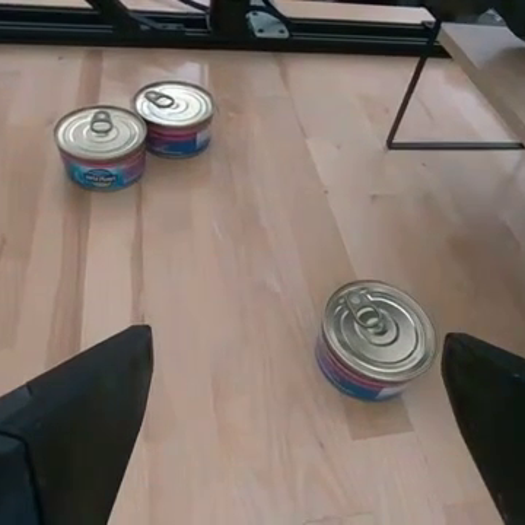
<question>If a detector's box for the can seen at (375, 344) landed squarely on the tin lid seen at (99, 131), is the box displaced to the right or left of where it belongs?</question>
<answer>Left.</answer>
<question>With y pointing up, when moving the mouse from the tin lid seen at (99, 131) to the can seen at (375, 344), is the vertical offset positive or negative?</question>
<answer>Negative.</answer>
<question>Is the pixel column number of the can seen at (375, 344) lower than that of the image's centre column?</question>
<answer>No.</answer>
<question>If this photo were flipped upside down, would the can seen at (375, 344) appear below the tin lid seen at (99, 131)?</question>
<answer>No.</answer>
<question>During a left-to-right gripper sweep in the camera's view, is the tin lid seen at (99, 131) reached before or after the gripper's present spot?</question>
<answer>Before.</answer>
